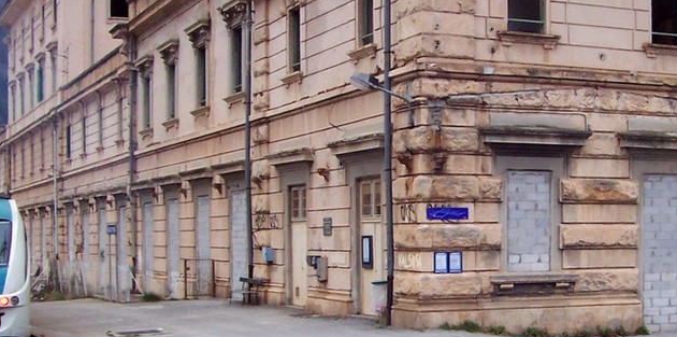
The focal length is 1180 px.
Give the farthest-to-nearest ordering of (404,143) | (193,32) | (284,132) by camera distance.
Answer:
(193,32) → (284,132) → (404,143)

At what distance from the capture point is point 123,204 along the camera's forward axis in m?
37.5

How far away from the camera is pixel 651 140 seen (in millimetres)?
19586

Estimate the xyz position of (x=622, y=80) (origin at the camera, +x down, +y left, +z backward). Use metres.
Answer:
(-1.48, -4.78, -19.56)

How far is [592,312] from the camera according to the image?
1912 cm

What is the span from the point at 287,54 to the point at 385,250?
5.73 metres

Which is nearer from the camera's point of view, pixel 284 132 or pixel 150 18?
pixel 284 132

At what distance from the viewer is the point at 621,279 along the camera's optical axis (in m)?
19.5

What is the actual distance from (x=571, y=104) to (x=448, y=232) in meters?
3.10

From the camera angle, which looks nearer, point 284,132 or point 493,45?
point 493,45

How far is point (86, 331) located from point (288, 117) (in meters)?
5.87

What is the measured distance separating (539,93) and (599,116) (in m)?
1.26

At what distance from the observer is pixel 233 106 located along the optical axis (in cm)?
2691

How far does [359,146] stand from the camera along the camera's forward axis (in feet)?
65.3

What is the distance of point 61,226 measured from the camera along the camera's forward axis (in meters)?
48.5

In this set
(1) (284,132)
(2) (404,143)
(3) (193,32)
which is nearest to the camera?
(2) (404,143)

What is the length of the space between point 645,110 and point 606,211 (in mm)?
1897

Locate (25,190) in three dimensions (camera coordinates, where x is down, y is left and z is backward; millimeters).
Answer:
(1020, 14974, -57218)

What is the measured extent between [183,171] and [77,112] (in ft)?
53.3

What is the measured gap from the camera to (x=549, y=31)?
63.1ft

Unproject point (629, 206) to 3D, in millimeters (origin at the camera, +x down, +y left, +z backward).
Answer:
(637, -4904, -19644)

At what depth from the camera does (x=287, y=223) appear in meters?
23.7

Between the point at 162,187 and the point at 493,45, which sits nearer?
the point at 493,45
